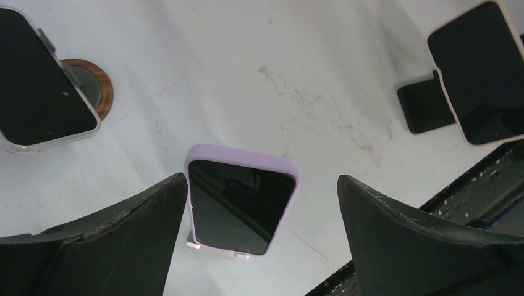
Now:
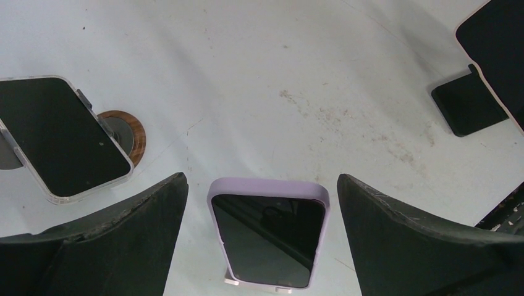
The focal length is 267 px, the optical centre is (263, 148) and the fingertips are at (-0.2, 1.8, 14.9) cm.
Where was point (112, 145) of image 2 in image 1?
[77, 97]
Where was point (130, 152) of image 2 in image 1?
[95, 106]
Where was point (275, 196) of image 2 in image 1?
[251, 167]
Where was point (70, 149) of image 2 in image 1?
[29, 94]
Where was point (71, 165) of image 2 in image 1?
[31, 112]
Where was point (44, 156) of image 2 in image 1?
out of view
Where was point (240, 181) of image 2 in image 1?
[219, 149]
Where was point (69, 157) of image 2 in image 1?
[28, 103]
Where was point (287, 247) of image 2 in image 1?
[246, 218]
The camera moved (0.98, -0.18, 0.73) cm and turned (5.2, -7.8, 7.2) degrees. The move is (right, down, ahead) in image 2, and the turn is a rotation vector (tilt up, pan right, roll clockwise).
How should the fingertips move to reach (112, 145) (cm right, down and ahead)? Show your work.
Same point in image 1: (77, 97)
Lens distortion: small
Without the rotation = (77, 97) rotated by (-5.2, 7.8, -7.2) degrees = (125, 144)
Shift in x = 125 - 112 = 13 px
Pixels from centre = 125 - 263 = -138 px
Depth = (focal length * move right - pixels from centre * move ahead) / shift = (267 * 0.98 - (-138) * 0.73) / 13 = (261.66 - (-100.74)) / 13 = 362.4 / 13 = 27.9 cm
Right of the camera ≈ -16.0 cm
Down from the camera ≈ -0.4 cm
From the fingertips = (right, down, depth) - fingertips = (-16.0, -0.4, 27.9) - (-0.2, 1.8, 14.9) = (-15.8, -2.2, 13.0) cm
Between the fingers? no
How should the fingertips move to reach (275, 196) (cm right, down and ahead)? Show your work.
Same point in image 1: (251, 167)
Lens distortion: small
Without the rotation = (251, 167) rotated by (-5.2, 7.8, -7.2) degrees = (291, 191)
Shift in x = 291 - 275 = 16 px
Pixels from centre = 291 - 263 = 28 px
Depth = (focal length * move right - pixels from centre * move ahead) / shift = (267 * 0.98 - 28 * 0.73) / 16 = (261.66 - 20.44) / 16 = 241.22 / 16 = 15.1 cm
Right of the camera = (x - centre x) * depth / focal length = (275 - 263) * 15.1 / 267 = 0.7 cm
Down from the camera = (y - centre y) * depth / focal length = (196 - 148) * 15.1 / 267 = 2.7 cm
From the fingertips = (right, down, depth) - fingertips = (0.7, 2.7, 15.1) - (-0.2, 1.8, 14.9) = (0.9, 0.9, 0.2) cm
Between the fingers? yes
